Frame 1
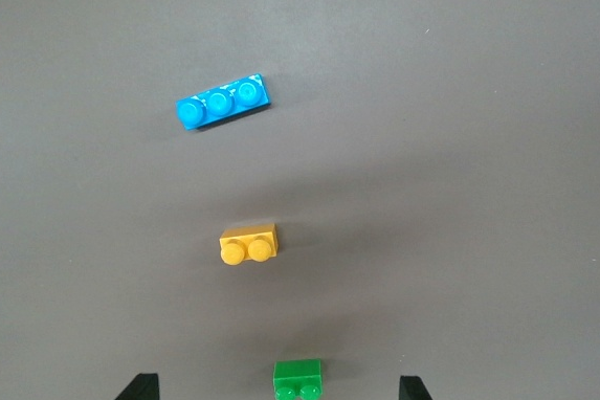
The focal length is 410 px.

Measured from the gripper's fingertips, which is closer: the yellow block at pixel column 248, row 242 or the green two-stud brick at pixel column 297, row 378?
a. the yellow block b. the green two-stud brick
a. the yellow block
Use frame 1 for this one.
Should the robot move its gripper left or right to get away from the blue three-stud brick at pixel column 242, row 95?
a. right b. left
a. right
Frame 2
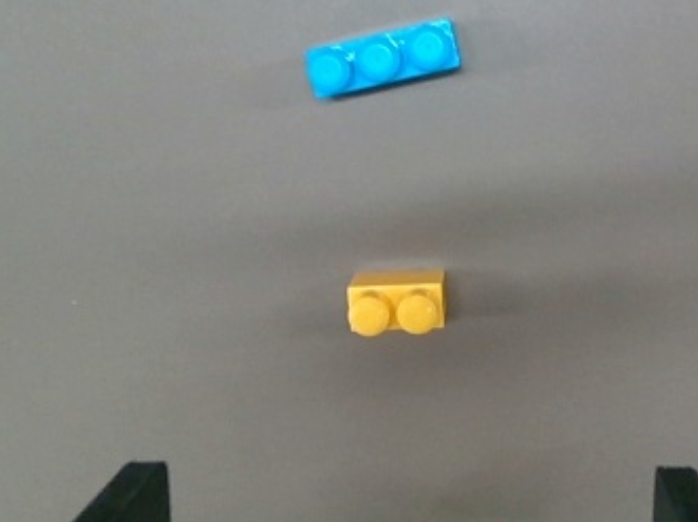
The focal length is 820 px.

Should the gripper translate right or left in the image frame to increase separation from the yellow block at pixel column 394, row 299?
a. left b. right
b. right
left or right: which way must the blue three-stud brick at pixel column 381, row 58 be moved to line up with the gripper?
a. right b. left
a. right
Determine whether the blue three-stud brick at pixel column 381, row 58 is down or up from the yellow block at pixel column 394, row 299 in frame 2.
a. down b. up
b. up
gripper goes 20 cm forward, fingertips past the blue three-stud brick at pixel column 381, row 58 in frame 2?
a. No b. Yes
a. No
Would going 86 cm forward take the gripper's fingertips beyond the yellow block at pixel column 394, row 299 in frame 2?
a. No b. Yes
b. Yes
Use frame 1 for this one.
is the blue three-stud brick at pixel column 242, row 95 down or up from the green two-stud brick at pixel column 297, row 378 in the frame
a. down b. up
b. up
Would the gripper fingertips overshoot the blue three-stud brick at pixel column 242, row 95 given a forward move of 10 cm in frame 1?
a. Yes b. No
b. No
